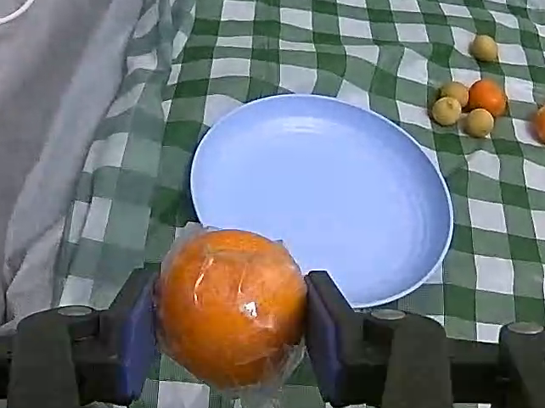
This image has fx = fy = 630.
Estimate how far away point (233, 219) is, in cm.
44.8
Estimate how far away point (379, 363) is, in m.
0.095
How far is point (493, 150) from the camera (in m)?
0.542
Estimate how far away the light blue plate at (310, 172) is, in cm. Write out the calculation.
Real span: about 19.7 cm
Opposite edges: (213, 127), (444, 254)
Apparent span = sqrt((444 - 213)^2 + (254 - 127)^2) = 264 px
Distance from the camera = focal length * real span / apparent span = 630 * 19.7 / 264 = 47.0 cm
